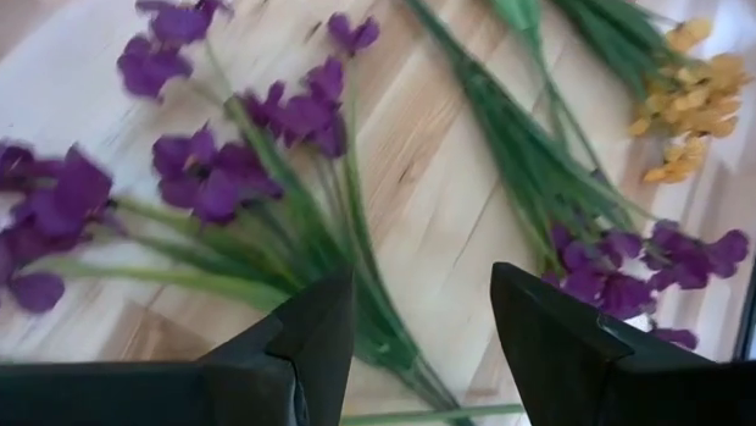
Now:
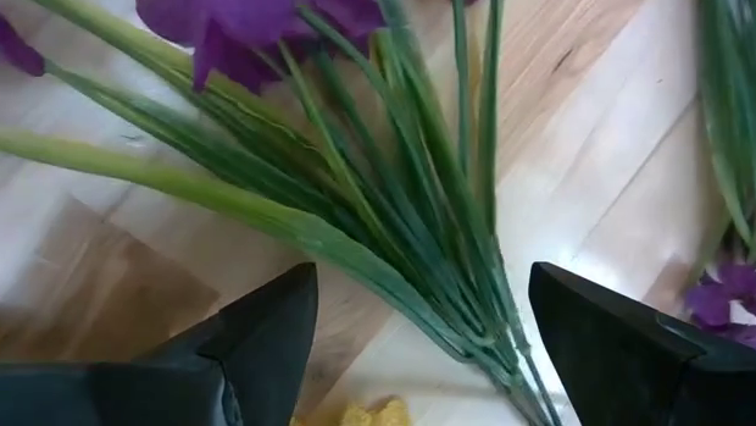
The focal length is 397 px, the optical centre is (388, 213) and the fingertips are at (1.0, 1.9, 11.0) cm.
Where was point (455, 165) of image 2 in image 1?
[345, 245]
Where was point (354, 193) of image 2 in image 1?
[283, 270]
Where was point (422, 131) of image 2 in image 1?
[321, 230]
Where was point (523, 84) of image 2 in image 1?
[381, 192]
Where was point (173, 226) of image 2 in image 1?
[185, 307]
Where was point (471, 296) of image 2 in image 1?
[368, 320]
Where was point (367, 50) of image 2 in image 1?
[282, 195]
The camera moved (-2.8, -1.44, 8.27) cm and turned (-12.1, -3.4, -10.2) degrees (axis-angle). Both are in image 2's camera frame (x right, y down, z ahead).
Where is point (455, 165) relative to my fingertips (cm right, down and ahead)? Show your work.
Match in image 1: (345, 245)
Lens distortion: small
Corrected for the turn = (345, 245) rotated by (12.1, 3.4, 10.2) degrees = (371, 155)
Disparity in x = 371 - 455 = -84 px
Pixels from centre = 371 - 388 = -17 px
Depth = (focal length × move right - pixels from centre × move ahead) / disparity = (397 × (-2.8) - (-17) × 8.27) / (-84) = (-1111.6 - (-140.59)) / (-84) = -971.01 / (-84) = 11.6 cm
Right of the camera = (x - centre x) × depth / focal length = (455 - 388) × 11.6 / 397 = 2.0 cm
Down from the camera = (y - centre y) × depth / focal length = (165 - 213) × 11.6 / 397 = -1.4 cm
Offset = (right, down, depth) - fingertips = (2.0, -1.4, 11.6) - (1.0, 1.9, 11.0) = (1.0, -3.3, 0.6) cm
Between the fingers? no
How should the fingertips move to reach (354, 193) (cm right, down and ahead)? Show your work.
Match in image 1: (283, 270)
Lens distortion: small
Corrected for the turn = (283, 270) rotated by (12.1, 3.4, 10.2) degrees = (307, 169)
Disparity in x = 307 - 354 = -47 px
Pixels from centre = 307 - 388 = -81 px
Depth = (focal length × move right - pixels from centre × move ahead) / disparity = (397 × (-2.8) - (-81) × 8.27) / (-47) = (-1111.6 - (-669.87)) / (-47) = -441.73 / (-47) = 9.4 cm
Right of the camera = (x - centre x) × depth / focal length = (354 - 388) × 9.4 / 397 = -0.8 cm
Down from the camera = (y - centre y) × depth / focal length = (193 - 213) × 9.4 / 397 = -0.5 cm
Offset = (right, down, depth) - fingertips = (-0.8, -0.5, 9.4) - (1.0, 1.9, 11.0) = (-1.8, -2.4, -1.6) cm
Between the fingers? no
